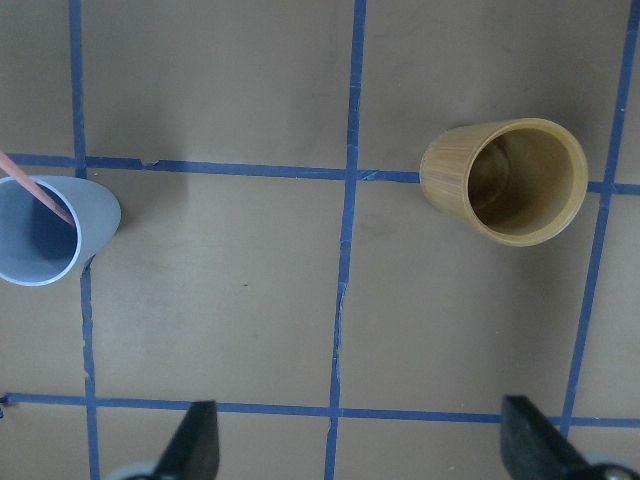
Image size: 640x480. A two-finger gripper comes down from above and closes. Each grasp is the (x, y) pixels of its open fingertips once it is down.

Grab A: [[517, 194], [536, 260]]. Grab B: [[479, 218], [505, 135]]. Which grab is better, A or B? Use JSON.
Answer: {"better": "A", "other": "too_narrow"}

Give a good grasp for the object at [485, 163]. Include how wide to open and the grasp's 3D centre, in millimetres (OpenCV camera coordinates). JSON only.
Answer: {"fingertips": [[461, 222], [478, 121]], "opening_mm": 90, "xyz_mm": [133, -60, 418]}

